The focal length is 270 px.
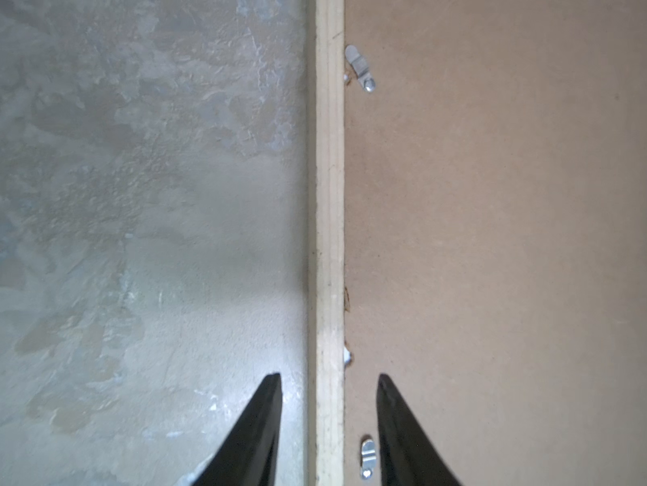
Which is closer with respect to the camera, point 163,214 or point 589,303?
point 163,214

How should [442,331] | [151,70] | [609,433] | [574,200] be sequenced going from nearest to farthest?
[151,70]
[442,331]
[574,200]
[609,433]

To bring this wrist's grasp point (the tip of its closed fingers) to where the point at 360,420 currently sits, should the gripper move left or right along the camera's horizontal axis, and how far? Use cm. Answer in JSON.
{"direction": "right", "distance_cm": 2.1}

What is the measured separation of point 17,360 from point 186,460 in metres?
0.09

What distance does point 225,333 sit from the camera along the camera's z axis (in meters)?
0.14

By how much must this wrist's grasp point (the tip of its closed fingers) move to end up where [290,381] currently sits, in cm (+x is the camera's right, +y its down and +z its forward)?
(-1.9, 2.3, 5.6)

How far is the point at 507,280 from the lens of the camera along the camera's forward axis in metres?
0.18

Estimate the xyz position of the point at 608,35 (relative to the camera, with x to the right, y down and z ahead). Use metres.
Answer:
(0.208, -0.141, 0.190)

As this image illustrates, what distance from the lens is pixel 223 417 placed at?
0.14 meters

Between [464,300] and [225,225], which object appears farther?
[464,300]

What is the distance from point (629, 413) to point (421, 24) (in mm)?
321

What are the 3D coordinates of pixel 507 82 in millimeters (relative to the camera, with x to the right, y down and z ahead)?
(120, -98, 172)

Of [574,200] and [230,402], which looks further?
[574,200]

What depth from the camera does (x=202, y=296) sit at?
5.46 inches

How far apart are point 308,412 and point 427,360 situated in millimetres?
77

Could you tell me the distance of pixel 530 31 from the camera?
6.82 inches

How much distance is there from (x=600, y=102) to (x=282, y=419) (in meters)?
0.29

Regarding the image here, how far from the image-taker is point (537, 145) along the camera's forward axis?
0.18 m

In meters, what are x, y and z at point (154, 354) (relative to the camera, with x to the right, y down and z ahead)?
(-0.082, 0.051, 0.136)

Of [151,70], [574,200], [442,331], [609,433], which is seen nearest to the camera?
[151,70]

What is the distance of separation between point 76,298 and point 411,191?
17.6 cm

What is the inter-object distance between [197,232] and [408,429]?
118 millimetres

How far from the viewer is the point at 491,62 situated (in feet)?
0.55

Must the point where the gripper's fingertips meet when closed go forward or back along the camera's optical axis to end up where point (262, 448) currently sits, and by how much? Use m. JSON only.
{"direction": "back", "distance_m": 0.021}

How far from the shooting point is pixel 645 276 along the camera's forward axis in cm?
21.5

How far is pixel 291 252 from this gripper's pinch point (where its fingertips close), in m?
0.07

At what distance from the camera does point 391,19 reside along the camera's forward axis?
0.15m
